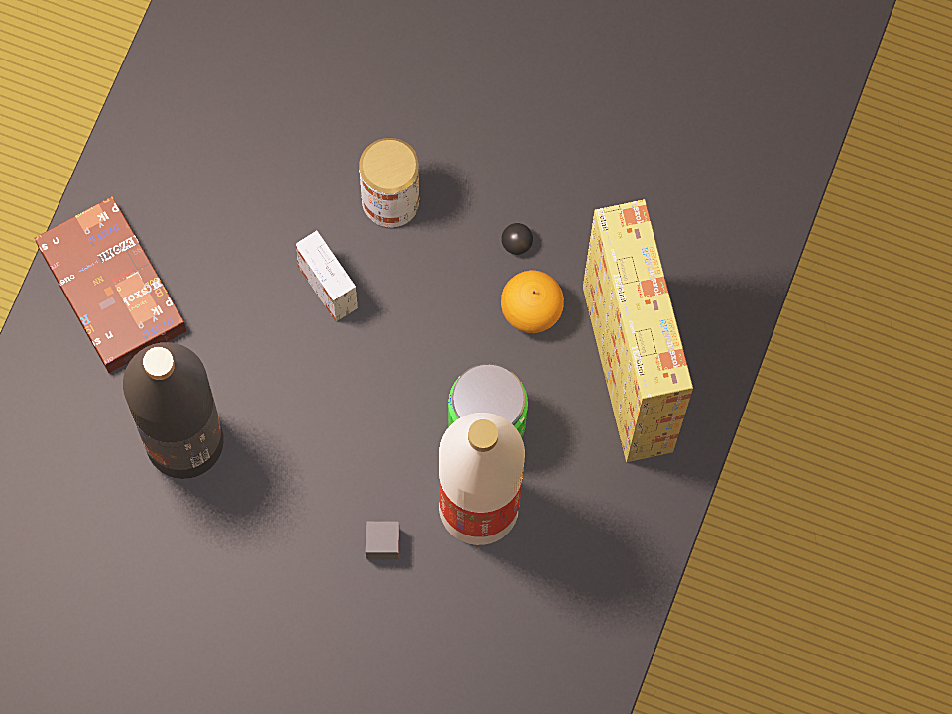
**Question:** how far apart the ball at (517, 238) and the box at (110, 284)
(in cm) Answer in a sentence.
**Answer:** They're about 46 centimetres apart.

**Question:** how far is pixel (26, 238) from the bottle at (174, 410) in real life
(in cm) Tell me briefly.
**Answer:** Approximately 128 centimetres.

**Question:** Please report the distance between the lens and the box at (110, 284). (in cm) Tell me briefly.
**Answer:** About 319 centimetres from the camera.

**Question:** i need the depth for the bottle at (174, 410)
(in cm) Answer in a sentence.
**Answer:** The bottle at (174, 410) sits about 293 centimetres away.

**Question:** Estimate the true distance between pixel (124, 312) and pixel (49, 239). (in cm) Answer in a sentence.
**Answer:** I'd say 12 centimetres.

